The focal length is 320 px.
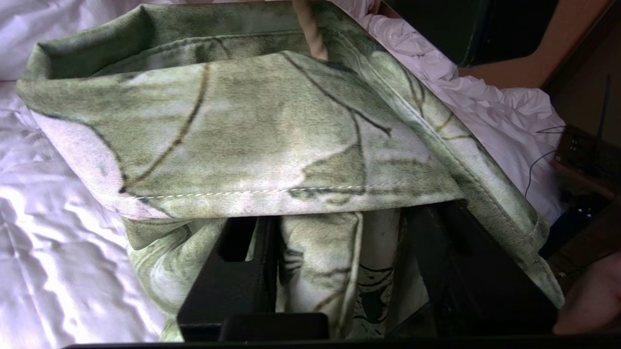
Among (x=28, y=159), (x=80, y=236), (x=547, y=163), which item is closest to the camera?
(x=80, y=236)

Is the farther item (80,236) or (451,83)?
(451,83)

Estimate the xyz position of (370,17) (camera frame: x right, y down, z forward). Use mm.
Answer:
(318, -856, 1629)

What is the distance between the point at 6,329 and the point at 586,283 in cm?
140.9

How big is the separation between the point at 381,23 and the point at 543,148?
88.6cm

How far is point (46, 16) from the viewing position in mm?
677

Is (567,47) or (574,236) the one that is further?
(567,47)

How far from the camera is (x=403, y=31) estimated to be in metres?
1.400

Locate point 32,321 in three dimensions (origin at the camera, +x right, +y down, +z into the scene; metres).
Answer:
(-0.322, 0.164, 0.357)

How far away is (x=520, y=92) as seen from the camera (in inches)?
53.66

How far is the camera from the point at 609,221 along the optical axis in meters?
0.878

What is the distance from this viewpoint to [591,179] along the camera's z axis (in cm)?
80.4

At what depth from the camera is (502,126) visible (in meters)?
1.125

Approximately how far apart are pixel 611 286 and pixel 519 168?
46.6 centimetres

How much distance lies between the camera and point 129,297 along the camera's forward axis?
405mm

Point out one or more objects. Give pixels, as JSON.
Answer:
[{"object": "shirt", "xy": [252, 146]}]

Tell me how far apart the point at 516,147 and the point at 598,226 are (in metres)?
0.317

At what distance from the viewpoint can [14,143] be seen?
55.1 cm
